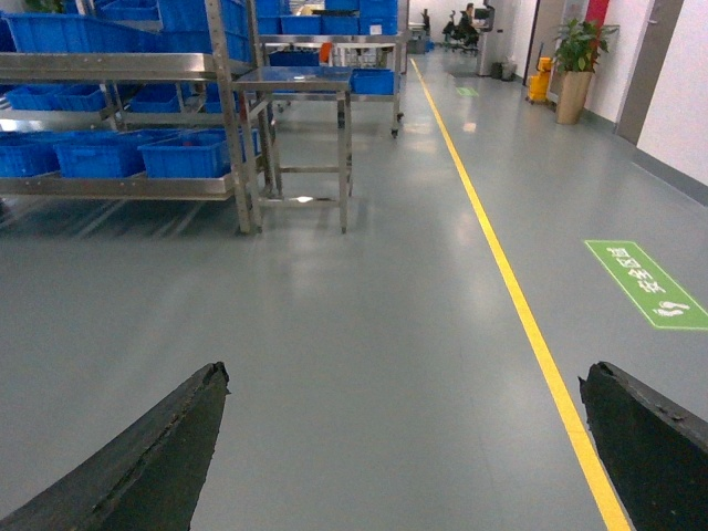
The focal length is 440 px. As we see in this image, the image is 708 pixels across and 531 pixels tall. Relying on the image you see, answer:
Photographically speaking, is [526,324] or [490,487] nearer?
[490,487]

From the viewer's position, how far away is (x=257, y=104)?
2316 mm

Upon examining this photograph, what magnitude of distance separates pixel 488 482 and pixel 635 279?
139.1cm

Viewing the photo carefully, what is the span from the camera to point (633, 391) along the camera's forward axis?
0.090 m

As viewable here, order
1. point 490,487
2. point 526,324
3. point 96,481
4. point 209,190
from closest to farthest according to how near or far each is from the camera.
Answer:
point 96,481
point 490,487
point 526,324
point 209,190

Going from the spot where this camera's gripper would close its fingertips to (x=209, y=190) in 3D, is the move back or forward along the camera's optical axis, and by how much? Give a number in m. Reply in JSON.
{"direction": "forward", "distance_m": 2.053}

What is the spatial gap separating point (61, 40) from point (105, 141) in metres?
0.640

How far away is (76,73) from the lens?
1.891 m

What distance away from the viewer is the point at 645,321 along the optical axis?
5.827 ft

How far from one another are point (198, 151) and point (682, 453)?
224.2 cm

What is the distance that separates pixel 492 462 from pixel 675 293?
1.332 meters

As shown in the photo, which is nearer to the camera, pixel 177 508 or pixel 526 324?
pixel 177 508

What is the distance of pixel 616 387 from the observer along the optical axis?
0.090 metres

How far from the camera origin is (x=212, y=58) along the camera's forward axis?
1.949m

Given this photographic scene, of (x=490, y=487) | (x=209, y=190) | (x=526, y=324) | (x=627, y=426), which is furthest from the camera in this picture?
(x=209, y=190)

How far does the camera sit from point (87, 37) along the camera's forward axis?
1.891 meters

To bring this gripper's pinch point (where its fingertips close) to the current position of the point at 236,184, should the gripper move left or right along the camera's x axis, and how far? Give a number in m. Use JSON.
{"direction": "left", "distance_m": 0.649}

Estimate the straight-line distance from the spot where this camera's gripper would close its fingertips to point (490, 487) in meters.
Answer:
1.229

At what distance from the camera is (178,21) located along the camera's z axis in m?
2.229

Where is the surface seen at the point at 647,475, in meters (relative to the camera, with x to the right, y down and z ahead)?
(0.053, 0.037, 0.081)

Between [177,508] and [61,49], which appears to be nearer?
[177,508]

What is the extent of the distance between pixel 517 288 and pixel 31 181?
2347 millimetres

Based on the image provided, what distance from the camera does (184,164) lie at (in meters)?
2.110

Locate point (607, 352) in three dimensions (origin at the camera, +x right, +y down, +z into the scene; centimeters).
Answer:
(89.7, 28.2, 161.2)

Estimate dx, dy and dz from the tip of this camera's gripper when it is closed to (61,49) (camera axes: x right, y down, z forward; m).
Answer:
(-1.301, -0.997, 1.804)

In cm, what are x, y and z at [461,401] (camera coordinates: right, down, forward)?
(31.8, 40.1, 141.1)
